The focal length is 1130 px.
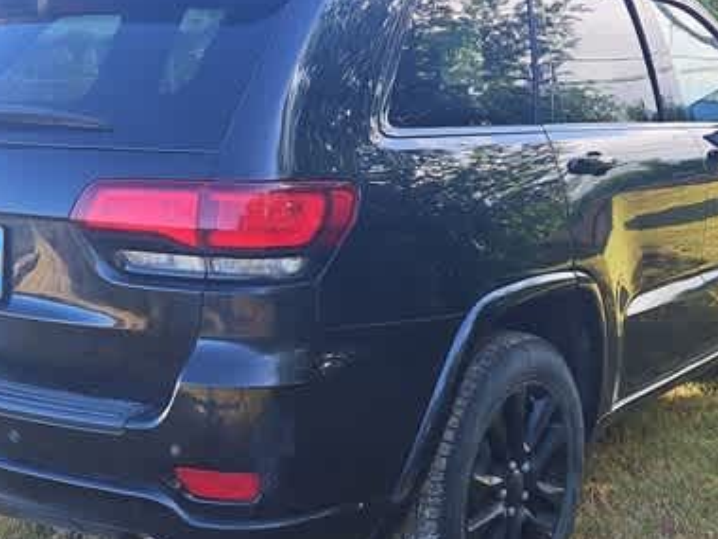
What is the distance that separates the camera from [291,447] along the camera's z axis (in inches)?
91.2

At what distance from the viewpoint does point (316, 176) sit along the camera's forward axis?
237 centimetres

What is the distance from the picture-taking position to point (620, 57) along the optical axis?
12.1ft

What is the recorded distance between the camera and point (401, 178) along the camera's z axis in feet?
8.35

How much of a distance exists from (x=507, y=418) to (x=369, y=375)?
65 cm

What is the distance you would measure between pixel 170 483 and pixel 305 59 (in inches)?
37.3

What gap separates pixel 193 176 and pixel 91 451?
627 mm

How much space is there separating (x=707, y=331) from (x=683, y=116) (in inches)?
31.3

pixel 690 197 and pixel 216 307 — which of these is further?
pixel 690 197

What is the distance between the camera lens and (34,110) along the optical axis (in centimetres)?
257

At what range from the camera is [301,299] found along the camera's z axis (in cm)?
229

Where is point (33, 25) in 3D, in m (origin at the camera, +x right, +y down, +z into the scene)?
(-0.83, -0.62, 2.89)

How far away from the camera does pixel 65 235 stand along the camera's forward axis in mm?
2398

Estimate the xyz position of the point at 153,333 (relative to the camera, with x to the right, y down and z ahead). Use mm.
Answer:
(-422, 132, 2318)

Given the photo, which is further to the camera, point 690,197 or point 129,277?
point 690,197

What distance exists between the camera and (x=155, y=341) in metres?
2.32

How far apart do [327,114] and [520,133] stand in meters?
0.75

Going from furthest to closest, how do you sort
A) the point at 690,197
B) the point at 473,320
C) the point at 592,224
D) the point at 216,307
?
the point at 690,197 → the point at 592,224 → the point at 473,320 → the point at 216,307

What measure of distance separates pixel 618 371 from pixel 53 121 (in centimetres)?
186

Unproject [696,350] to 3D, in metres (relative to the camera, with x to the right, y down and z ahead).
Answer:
(1.22, 0.29, 4.09)

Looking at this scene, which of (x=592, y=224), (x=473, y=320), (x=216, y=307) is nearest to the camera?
(x=216, y=307)

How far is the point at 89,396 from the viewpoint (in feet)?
7.99

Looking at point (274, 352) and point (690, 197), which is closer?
point (274, 352)
